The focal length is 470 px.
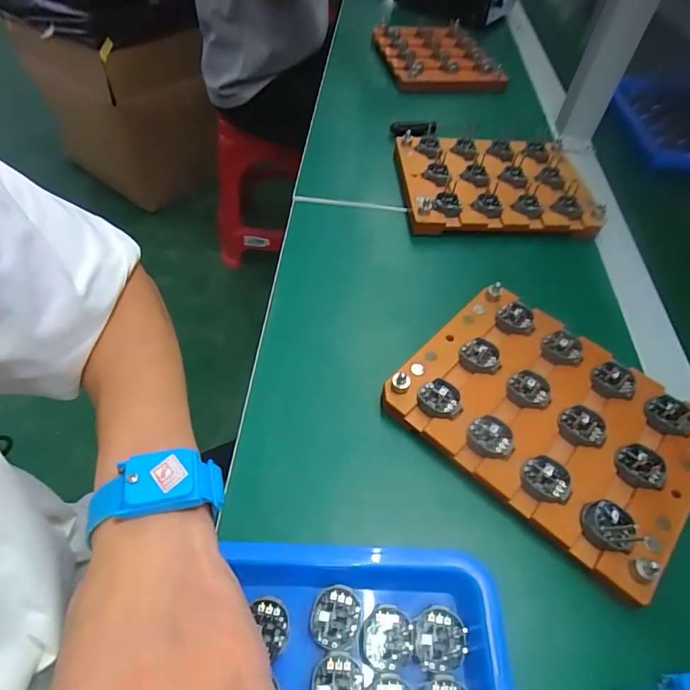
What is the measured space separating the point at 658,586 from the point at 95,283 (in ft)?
1.220

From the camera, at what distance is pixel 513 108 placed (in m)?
0.630

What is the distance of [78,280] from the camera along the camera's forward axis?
0.929 ft

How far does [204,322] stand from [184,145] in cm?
56.1

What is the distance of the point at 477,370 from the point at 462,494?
88 millimetres

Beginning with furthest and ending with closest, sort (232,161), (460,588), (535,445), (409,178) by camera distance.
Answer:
1. (232,161)
2. (409,178)
3. (535,445)
4. (460,588)

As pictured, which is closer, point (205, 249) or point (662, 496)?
point (662, 496)

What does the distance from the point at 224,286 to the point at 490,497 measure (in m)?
1.456

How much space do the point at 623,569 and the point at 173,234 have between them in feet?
5.870

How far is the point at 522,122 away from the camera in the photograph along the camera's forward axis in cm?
62.4

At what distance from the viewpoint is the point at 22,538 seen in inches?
10.83

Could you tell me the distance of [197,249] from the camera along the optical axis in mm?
1748

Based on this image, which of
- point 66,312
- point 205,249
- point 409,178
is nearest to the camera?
point 66,312

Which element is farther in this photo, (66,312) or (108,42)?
(108,42)

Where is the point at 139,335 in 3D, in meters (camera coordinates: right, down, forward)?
(-0.134, -0.006, 0.307)

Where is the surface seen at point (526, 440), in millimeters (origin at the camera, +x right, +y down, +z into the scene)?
(117, 61, 303)

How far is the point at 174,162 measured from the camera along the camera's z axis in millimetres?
1560

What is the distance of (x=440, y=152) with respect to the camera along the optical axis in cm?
50.2

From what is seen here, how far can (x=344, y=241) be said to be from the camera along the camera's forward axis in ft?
1.410

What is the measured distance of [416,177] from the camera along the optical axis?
19.09 inches

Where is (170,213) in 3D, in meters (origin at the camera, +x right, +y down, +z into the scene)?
(-0.638, -0.480, 1.721)

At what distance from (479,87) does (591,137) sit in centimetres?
16.7

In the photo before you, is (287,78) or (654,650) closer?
(654,650)
